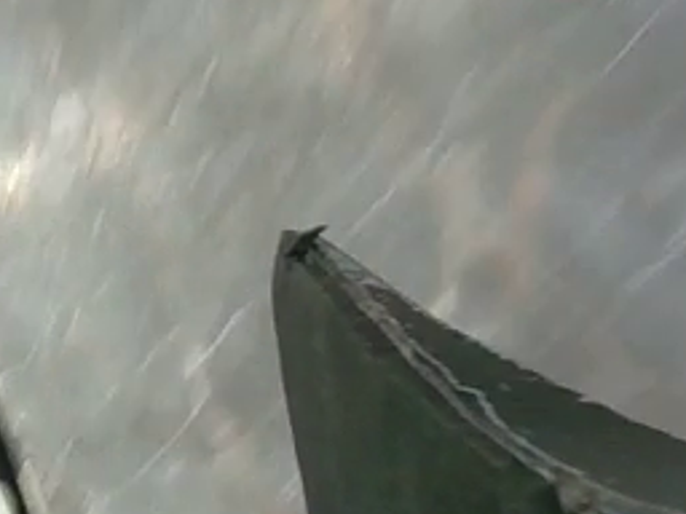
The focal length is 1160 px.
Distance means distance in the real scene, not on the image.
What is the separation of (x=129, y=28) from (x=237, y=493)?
0.295 feet

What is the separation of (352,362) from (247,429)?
10.3 cm

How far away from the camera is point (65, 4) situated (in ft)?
0.739

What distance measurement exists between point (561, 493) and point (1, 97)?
0.583 ft

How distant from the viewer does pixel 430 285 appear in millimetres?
210

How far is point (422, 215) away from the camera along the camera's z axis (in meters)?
0.211

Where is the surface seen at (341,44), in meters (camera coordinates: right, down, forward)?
(-0.001, -0.039, 0.214)

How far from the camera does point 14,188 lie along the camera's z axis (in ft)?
0.741

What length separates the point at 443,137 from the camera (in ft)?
0.691

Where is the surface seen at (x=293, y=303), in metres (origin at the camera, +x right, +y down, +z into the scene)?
(-0.007, 0.006, 0.144)

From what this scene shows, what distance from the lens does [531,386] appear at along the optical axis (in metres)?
0.104

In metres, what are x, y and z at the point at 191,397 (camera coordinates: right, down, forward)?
(-0.029, 0.026, 0.217)

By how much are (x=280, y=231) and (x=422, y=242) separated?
0.025 meters

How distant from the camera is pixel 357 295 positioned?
124mm

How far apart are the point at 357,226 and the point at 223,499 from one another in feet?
0.180

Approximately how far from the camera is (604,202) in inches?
8.08

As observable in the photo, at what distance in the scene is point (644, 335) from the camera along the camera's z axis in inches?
8.02
